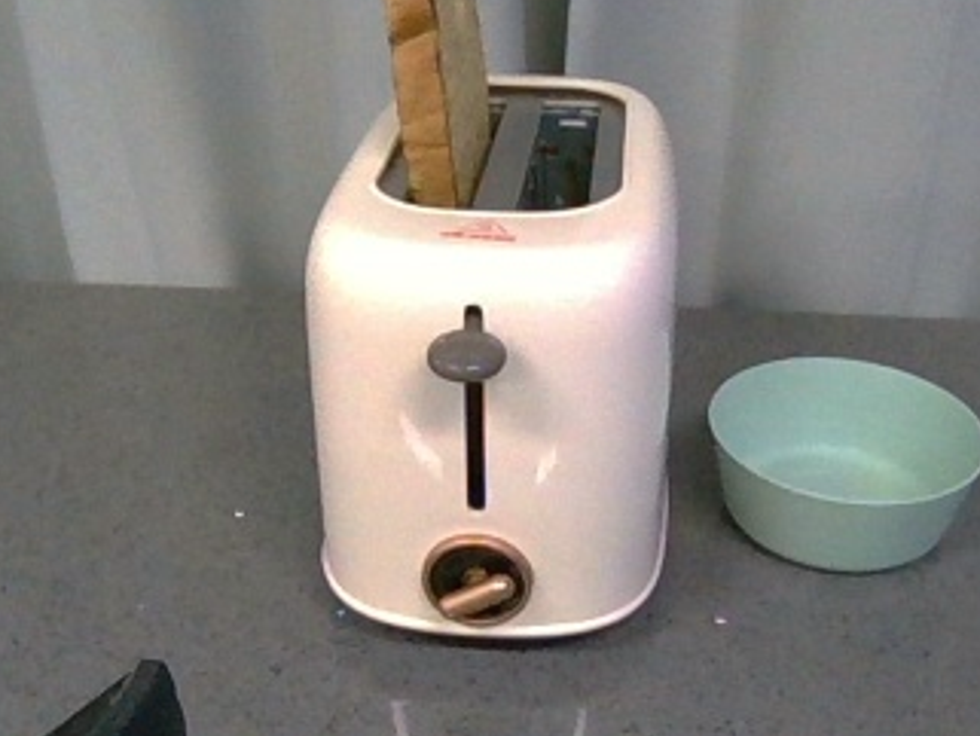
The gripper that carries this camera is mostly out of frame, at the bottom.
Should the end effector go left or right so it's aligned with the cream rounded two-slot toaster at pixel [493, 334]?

Left, no doubt.

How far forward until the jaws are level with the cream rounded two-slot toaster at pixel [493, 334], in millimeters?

Roughly 270mm ahead of the tips.

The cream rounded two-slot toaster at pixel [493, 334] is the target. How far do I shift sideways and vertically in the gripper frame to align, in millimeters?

Move 26mm left and 87mm down.

